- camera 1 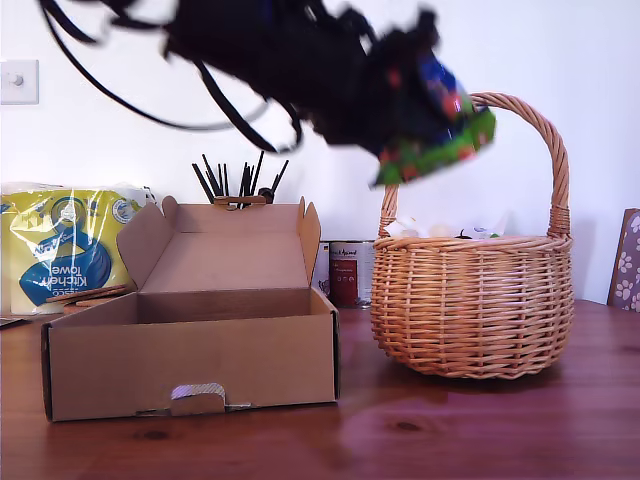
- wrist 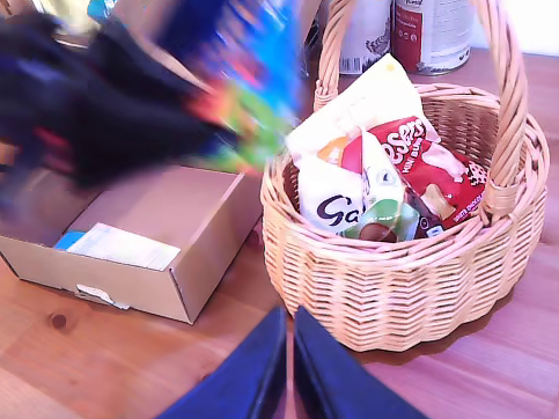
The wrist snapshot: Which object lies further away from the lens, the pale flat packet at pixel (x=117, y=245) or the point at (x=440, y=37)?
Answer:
The point at (x=440, y=37)
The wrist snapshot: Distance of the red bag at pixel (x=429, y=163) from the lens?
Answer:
370 millimeters
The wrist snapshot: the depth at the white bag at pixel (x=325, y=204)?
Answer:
359 millimeters
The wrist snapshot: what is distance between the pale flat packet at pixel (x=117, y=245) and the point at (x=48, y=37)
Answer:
288 millimeters
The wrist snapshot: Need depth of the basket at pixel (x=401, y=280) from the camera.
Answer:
318 millimeters
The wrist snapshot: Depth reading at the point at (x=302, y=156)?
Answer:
394 millimeters
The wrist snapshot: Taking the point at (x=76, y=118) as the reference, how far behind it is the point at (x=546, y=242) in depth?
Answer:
225 millimeters
